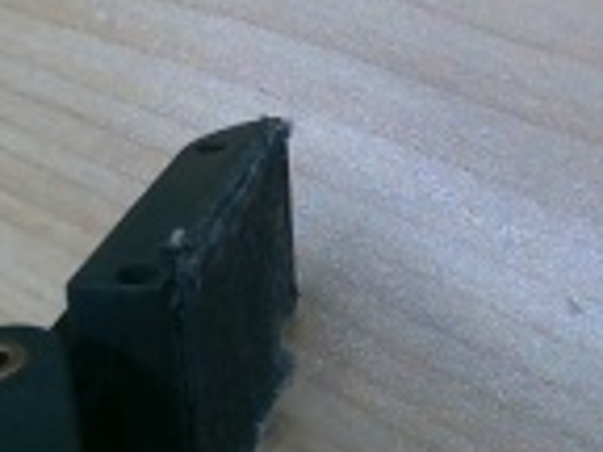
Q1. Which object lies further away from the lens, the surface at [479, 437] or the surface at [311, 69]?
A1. The surface at [311, 69]

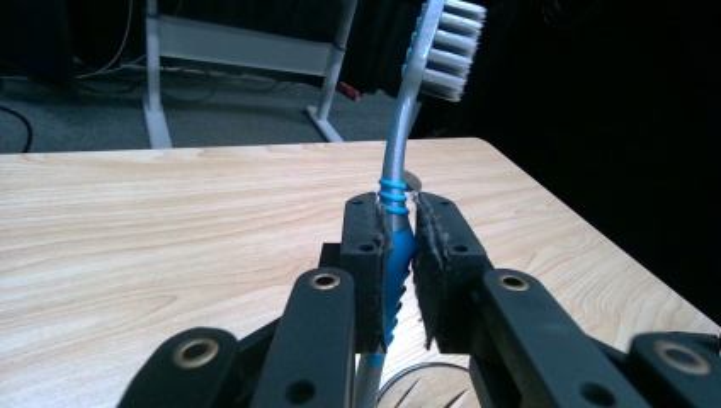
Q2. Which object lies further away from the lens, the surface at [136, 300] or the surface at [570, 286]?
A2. The surface at [570, 286]

